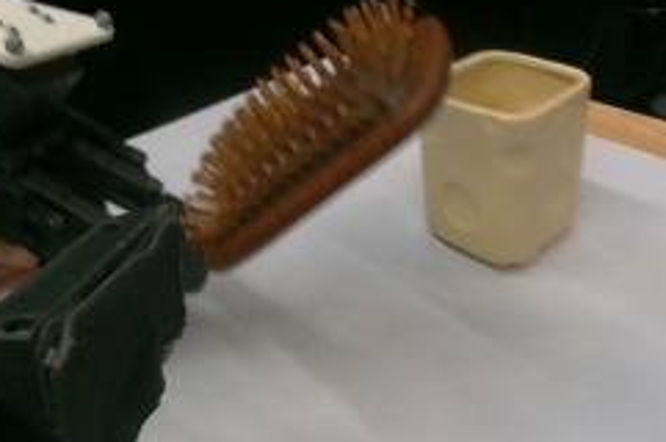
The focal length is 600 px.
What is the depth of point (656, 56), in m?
1.785
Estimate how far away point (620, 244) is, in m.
0.387
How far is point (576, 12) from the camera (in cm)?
164.0
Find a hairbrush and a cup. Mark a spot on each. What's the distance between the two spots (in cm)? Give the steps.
Hairbrush: pixel (319, 145), depth: about 20.2 cm
Cup: pixel (504, 156), depth: about 32.6 cm
Difference across the image: about 9.1 cm
Depth difference = 32.6 - 20.2 = 12.4 cm
Distance = sqrt(difference across the image^2 + depth difference^2) = sqrt(9.1^2 + 12.4^2) = 15.4 cm
